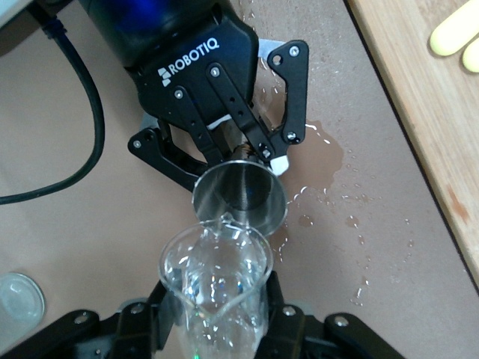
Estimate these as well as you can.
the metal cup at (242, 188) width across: 0.052m
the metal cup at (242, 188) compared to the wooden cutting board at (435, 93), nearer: The metal cup
